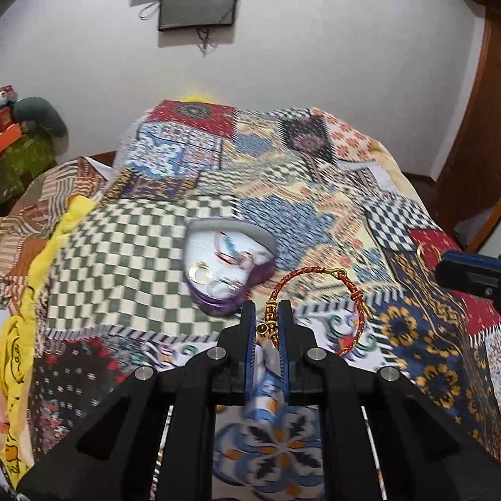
Is it the patchwork bedspread at (306, 200) or the heart-shaped purple jewelry box at (225, 265) that's farther from the camera?
a: the patchwork bedspread
b: the heart-shaped purple jewelry box
=> a
What's the grasp width for the heart-shaped purple jewelry box at (225, 265)?
a: 3.1 cm
b: 9.2 cm
c: 6.4 cm
d: 4.4 cm
=> b
